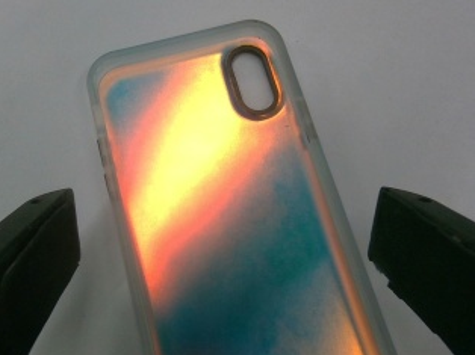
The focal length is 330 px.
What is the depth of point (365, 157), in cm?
12.2
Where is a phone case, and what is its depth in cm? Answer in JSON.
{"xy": [251, 290], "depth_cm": 11.1}
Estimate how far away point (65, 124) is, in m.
0.12
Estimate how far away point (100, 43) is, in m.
0.13
